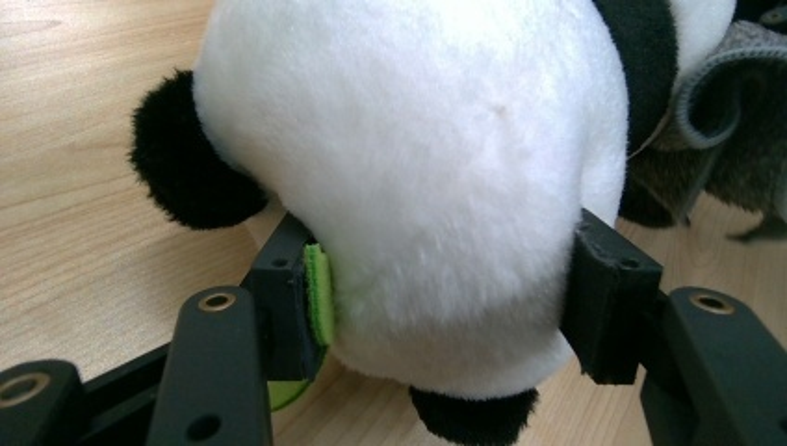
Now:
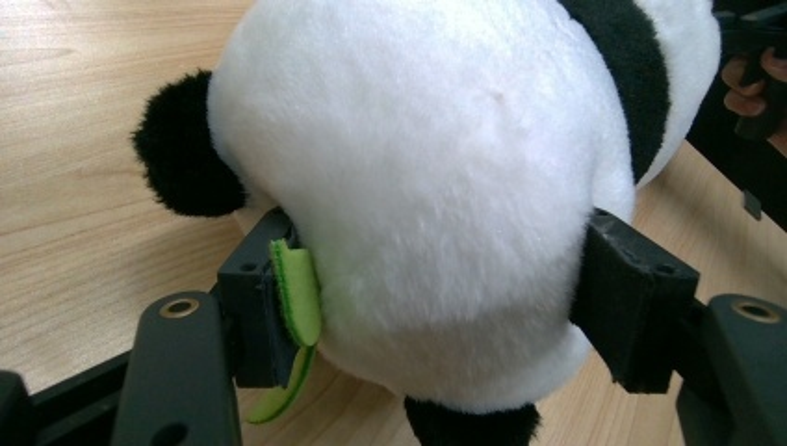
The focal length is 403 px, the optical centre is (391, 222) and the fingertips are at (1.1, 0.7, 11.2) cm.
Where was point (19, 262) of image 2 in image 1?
[17, 236]
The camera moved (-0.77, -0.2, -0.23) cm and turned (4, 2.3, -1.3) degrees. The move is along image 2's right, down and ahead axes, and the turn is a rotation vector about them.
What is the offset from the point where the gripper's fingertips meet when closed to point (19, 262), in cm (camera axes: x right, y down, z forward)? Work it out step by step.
In image 1: (17, 236)
Lens distortion: small
Without the rotation = (17, 236) rotated by (-4, -2.3, 1.3) degrees = (-17, 256)
Parallax in x = -17 − 19 = -36 px
Pixels from centre = -17 − 391 = -408 px
Depth = (focal length × move right − pixels from centre × move ahead) / parallax = (403 × (-0.77) − (-408) × (-0.23)) / (-36) = (-310.31 − 93.84) / (-36) = -404.15 / (-36) = 11.2 cm
Right of the camera = (x − centre x) × depth / focal length = (19 − 391) × 11.2 / 403 = -10.3 cm
Down from the camera = (y − centre y) × depth / focal length = (262 − 222) × 11.2 / 403 = 1.1 cm
Offset = (right, down, depth) − fingertips = (-10.3, 1.1, 11.2) − (1.1, 0.7, 11.2) = (-11.4, 0.4, 0.0) cm
Would closing now pinch that exact spot? no
